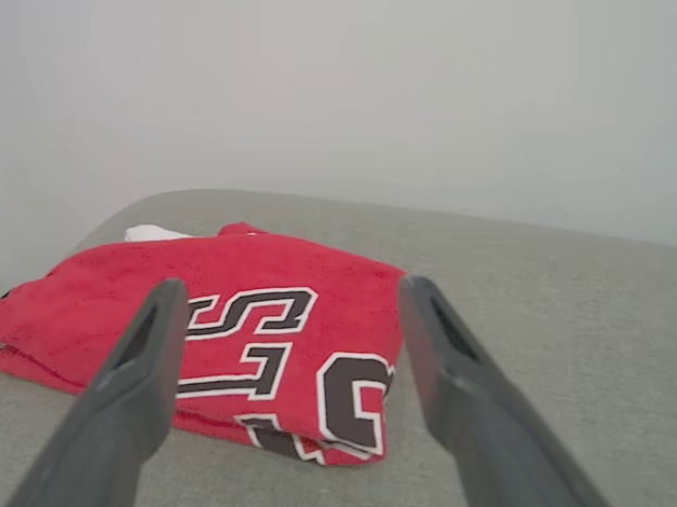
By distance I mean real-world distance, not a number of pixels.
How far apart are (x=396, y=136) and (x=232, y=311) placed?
403mm

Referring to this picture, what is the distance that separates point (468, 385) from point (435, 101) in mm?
551

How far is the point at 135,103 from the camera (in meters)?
0.650

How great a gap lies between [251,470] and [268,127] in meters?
0.464

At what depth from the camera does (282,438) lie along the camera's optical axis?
0.259 m

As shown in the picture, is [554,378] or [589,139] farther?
[589,139]

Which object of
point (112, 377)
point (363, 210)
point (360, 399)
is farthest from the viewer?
point (363, 210)

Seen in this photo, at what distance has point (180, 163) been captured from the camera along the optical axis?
68.8 centimetres

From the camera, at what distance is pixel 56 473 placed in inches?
2.54

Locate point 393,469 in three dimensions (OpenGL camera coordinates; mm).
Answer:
(25, -102, -262)

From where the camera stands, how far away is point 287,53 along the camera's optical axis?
23.15 inches

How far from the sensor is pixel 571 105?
1.875 feet

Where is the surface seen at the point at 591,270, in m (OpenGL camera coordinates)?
(0.192, -0.012, -0.426)

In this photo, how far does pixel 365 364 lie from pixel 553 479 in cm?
19.5

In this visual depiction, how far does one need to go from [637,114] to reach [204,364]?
52.4 cm

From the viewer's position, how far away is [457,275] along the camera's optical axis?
40.4cm

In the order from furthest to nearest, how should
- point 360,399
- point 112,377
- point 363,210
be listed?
point 363,210
point 360,399
point 112,377

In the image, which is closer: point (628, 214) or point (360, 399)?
point (360, 399)

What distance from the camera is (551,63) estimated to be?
0.553 m

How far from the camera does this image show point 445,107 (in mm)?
593

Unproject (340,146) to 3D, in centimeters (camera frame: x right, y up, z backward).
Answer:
(0.1, 13.0, -63.8)

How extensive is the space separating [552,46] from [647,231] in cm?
24.3
